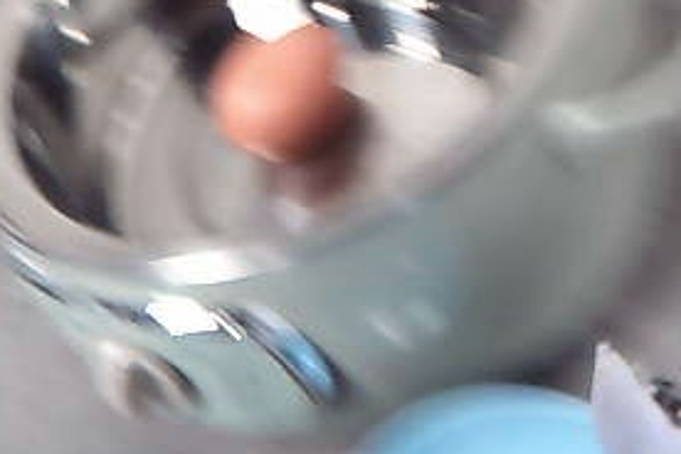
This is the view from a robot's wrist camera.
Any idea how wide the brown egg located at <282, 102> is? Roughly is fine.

0.05m

